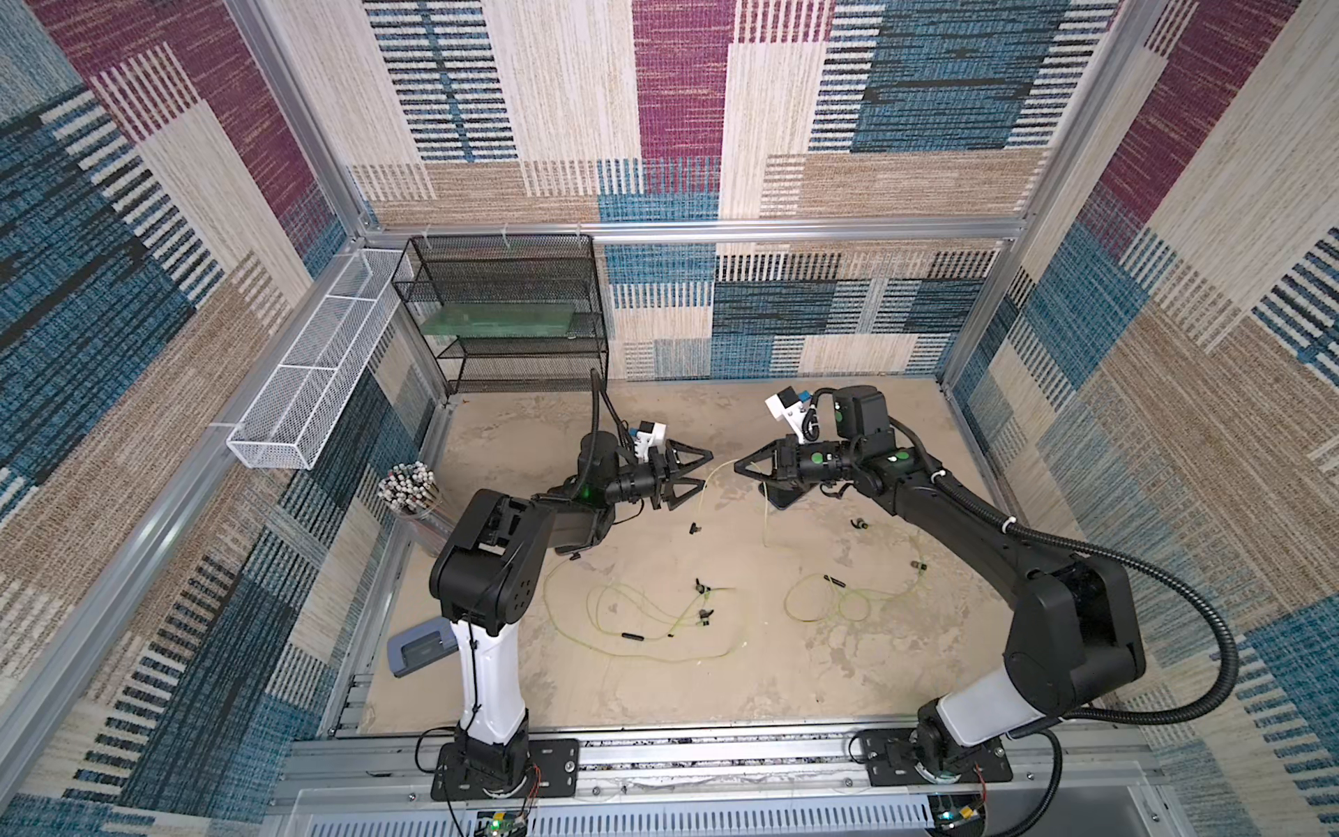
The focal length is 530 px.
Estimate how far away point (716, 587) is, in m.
0.922
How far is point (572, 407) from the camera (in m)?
1.190
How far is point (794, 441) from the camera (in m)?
0.723
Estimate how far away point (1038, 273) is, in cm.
96.3
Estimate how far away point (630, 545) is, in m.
0.971
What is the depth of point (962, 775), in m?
0.736
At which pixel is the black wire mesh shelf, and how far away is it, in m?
(518, 308), 1.091 m
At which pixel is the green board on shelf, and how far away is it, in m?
(460, 319), 0.996 m
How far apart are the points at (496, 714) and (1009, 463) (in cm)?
102.4
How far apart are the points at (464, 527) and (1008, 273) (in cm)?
107.1
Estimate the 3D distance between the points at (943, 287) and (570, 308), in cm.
77.1
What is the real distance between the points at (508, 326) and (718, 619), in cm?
62.4
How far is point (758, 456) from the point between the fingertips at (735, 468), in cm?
4.2
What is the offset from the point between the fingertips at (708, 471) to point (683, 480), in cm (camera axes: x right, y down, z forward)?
-4.2, 1.8, 3.3
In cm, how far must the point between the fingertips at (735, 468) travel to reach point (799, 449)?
10.4
